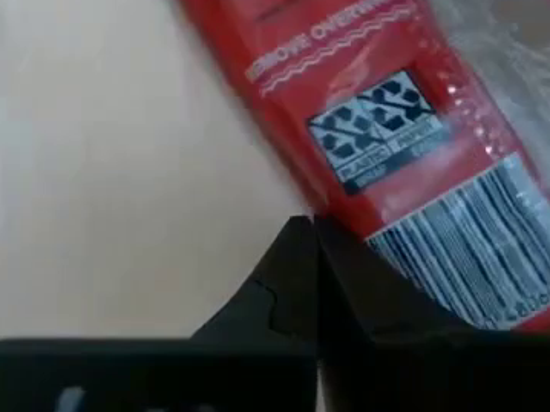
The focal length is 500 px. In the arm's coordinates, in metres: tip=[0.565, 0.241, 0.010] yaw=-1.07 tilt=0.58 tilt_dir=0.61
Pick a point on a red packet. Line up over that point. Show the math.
Red packet: pixel (377, 152)
Where the gripper would land: (306, 239)
Gap right in the image ≈ 0.015 m
Gap up in the image ≈ 0.018 m
Image right, in the arm's axes = (cos(yaw), sin(yaw)) = (cos(-1.07), sin(-1.07)) = (0.480, -0.877)
Image up, in the arm's axes = (-sin(yaw), cos(yaw)) = (0.877, 0.480)
Move = gap right × image right + gap up × image up = 0.015 × (0.480, -0.877) + 0.018 × (0.877, 0.480) = (0.023, -0.005) m
Target = tip + move = (0.565, 0.241) + (0.023, -0.005) = (0.588, 0.236) m
Distance to move = √(0.023² + (-0.005)²) = 0.024 m
Lined up before moving (within 0.02 m)? 0.024 ≥ 0.02, so no
